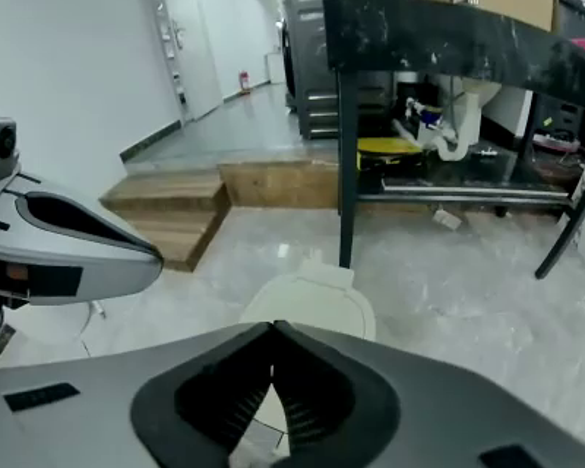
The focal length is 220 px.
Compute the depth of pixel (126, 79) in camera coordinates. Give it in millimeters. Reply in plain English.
Pixel (126, 79) has a depth from the camera of 1355 mm.
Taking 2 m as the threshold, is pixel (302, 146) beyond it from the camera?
nope
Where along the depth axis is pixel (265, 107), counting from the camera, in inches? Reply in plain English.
In camera coordinates, pixel (265, 107) has a depth of 91.8 in.
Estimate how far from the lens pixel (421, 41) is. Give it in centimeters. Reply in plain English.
The z-distance from the camera to pixel (421, 41) is 31.7 cm.
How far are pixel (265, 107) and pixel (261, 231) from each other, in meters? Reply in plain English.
The vector from pixel (265, 107) to pixel (261, 231) has a length of 1.866 m.
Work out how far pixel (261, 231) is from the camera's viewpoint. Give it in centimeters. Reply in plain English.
Measured from the camera, pixel (261, 231) is 117.5 cm away.
